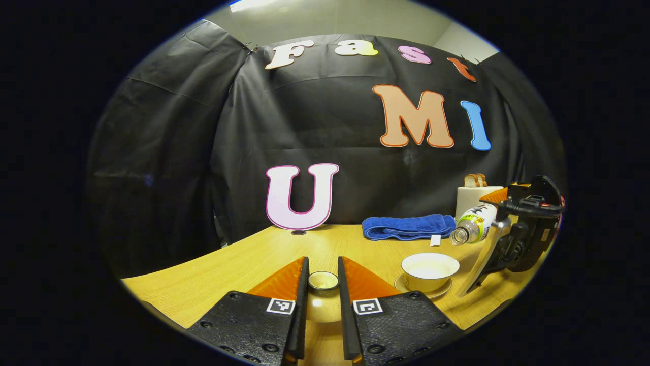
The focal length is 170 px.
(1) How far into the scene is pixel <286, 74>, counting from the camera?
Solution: 69.1 cm
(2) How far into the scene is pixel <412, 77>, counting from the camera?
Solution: 57.1 cm
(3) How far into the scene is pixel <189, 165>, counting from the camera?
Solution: 47.5 cm
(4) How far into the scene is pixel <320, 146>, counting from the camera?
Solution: 66.5 cm
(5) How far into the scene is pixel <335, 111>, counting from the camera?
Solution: 64.5 cm
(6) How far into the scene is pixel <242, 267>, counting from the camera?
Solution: 25.3 cm
